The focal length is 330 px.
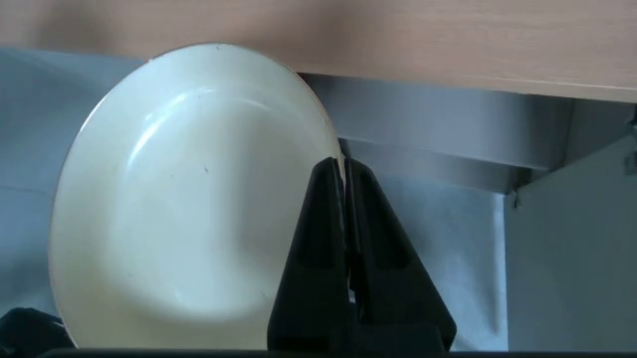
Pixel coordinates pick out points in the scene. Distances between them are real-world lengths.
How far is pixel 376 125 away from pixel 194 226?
48.3cm

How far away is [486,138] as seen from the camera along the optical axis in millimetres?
535

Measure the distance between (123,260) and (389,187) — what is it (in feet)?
2.80

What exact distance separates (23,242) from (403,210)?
0.85m

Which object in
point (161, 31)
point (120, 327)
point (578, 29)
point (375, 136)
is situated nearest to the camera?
point (120, 327)

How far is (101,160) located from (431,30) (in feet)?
0.75

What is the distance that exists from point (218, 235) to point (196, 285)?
0.03m

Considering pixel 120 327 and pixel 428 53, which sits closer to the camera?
pixel 120 327

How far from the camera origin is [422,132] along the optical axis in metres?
0.57

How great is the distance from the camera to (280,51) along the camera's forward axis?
268 mm

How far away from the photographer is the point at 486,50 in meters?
0.22

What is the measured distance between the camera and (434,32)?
23.6 cm

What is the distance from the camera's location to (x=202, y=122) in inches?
6.78

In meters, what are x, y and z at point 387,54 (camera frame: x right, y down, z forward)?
(0.052, -0.092, 0.242)

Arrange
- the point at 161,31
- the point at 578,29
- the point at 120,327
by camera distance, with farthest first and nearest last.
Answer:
the point at 161,31, the point at 578,29, the point at 120,327

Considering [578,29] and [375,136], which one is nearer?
[578,29]

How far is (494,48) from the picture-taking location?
0.728 feet

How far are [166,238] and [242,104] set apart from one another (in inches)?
3.09

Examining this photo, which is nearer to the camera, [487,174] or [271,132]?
[271,132]

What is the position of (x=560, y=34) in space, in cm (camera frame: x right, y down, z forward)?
(15.9, -9.4, 21.2)

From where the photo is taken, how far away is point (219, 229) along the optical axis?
16.3 centimetres

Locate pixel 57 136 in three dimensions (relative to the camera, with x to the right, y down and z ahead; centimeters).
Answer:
(-46.8, -7.3, 58.0)

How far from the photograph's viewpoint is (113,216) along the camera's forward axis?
0.547ft
